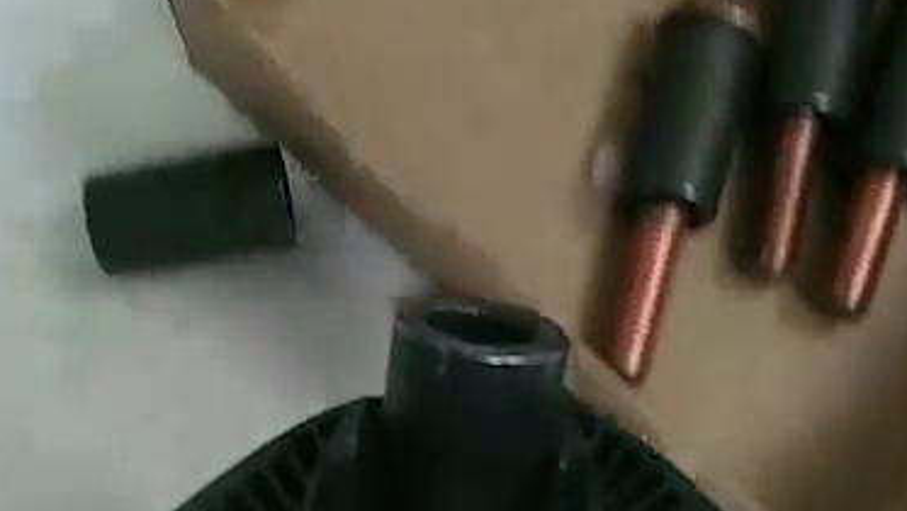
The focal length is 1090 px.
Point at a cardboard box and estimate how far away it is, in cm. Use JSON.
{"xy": [249, 40], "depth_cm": 17.1}
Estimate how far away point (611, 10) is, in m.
0.223
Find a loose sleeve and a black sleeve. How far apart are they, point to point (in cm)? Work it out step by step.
Loose sleeve: at (188, 208), depth ≈ 19.4 cm
Black sleeve: at (463, 504), depth ≈ 11.9 cm
Offset across the image ≈ 6.2 cm
Depth offset = 19.4 - 11.9 = 7.5 cm
Straight-line distance = √(offset across the image² + depth offset²) = √(6.2² + 7.5²) = 9.7 cm
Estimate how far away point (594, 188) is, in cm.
21.5
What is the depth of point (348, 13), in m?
0.222
